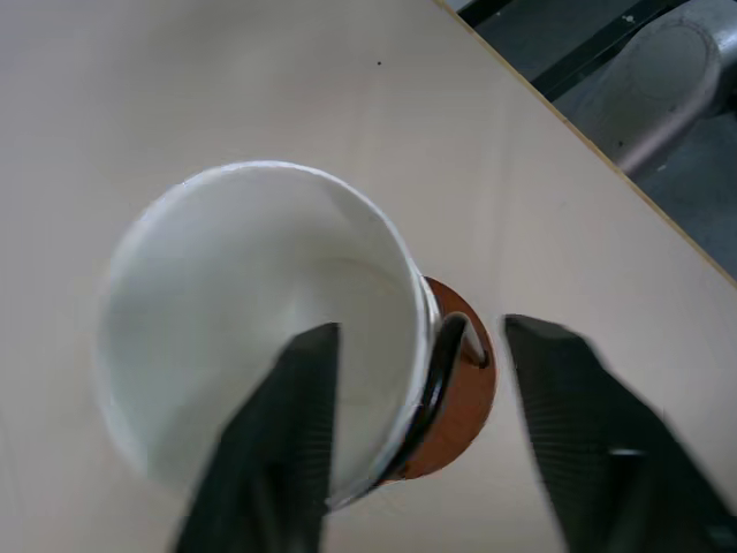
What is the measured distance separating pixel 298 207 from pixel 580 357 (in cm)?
7.0

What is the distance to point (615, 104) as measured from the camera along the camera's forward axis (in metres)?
0.391

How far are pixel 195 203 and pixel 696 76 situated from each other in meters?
0.394

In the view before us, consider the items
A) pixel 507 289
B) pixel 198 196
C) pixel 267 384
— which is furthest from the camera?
pixel 507 289

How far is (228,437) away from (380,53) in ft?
0.914

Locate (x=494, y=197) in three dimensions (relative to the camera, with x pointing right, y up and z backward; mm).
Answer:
(69, 44, -248)

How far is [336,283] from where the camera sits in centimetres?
15.2

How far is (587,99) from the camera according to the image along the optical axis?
0.428 m

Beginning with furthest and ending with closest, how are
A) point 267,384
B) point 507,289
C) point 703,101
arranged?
1. point 703,101
2. point 507,289
3. point 267,384

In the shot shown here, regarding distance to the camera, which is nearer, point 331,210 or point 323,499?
point 323,499

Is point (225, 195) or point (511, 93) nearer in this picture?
point (225, 195)

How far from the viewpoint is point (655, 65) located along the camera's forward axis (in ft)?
1.159

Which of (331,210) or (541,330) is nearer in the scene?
(541,330)

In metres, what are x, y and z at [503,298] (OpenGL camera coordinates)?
(0.069, -0.011, -0.232)

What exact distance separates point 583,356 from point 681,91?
1.220ft

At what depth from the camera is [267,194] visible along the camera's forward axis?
4.17 inches

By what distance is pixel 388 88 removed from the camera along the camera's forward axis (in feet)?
0.919

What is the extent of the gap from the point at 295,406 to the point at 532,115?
0.240 metres

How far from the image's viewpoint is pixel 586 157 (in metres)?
0.243

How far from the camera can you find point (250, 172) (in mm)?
104

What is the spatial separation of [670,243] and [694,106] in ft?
0.648

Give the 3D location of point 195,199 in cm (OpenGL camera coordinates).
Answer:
(-4.0, 1.8, -10.3)

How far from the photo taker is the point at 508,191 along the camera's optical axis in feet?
0.812
